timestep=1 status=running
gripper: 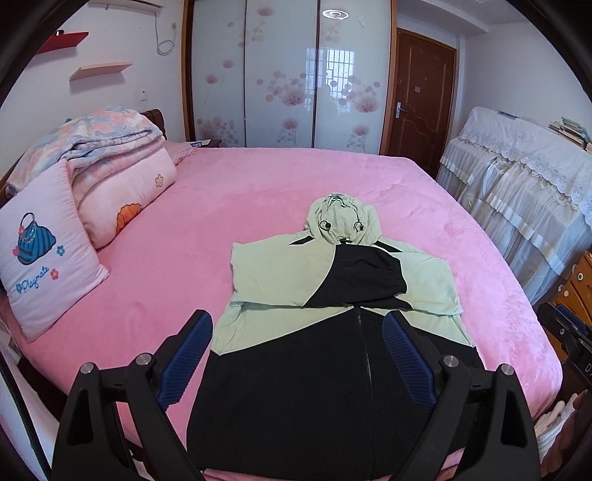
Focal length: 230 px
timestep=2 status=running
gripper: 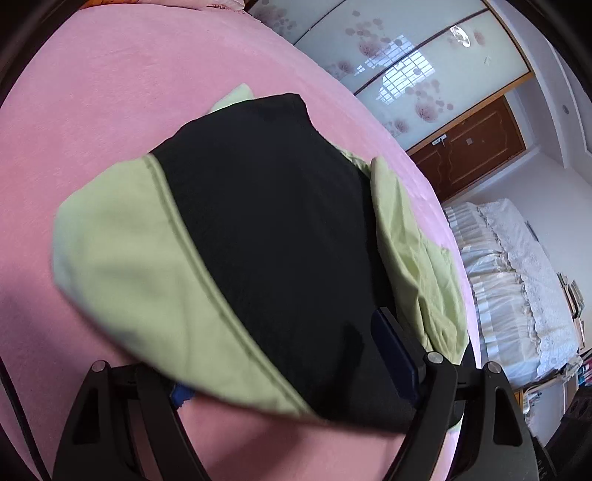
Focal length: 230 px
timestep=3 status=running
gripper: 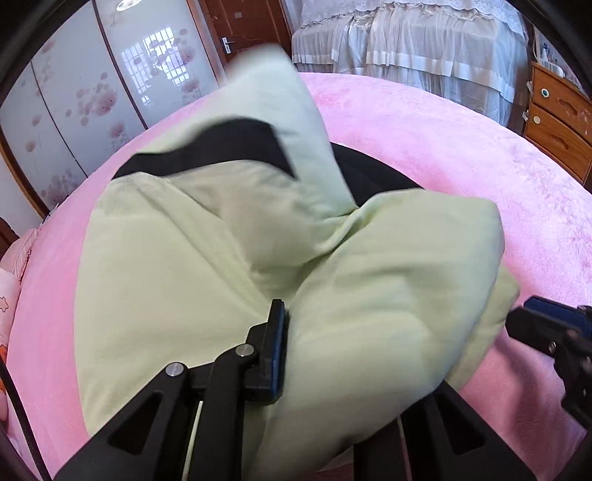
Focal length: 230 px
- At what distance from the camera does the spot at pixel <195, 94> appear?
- 144.4 cm
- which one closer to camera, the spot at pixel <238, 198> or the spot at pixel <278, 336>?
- the spot at pixel <278, 336>
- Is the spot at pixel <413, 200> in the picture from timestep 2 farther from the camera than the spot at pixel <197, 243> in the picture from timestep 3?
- yep
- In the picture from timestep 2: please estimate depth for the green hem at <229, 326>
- 9.0 cm
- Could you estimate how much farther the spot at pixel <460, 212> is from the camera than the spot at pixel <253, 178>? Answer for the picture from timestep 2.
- 145.0 cm
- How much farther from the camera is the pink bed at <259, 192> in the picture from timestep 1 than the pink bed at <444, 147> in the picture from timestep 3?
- 74.2 cm
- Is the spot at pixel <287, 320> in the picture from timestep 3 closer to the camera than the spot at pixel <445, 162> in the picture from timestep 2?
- yep
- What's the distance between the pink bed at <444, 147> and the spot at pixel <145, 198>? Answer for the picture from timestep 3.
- 31.0 cm
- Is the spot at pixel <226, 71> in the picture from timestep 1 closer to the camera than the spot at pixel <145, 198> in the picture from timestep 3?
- nope
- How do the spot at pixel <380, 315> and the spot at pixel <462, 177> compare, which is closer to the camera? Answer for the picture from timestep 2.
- the spot at pixel <380, 315>
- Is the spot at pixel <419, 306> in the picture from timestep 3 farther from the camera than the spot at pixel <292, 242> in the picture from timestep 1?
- nope
